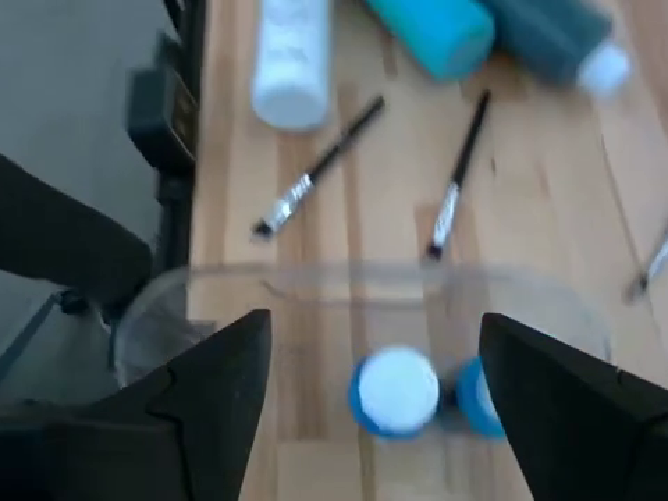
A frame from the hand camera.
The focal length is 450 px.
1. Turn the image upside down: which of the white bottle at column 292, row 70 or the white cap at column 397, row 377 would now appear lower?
the white bottle
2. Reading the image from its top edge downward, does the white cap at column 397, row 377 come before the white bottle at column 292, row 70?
no
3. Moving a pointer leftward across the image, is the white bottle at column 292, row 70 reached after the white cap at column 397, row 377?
yes
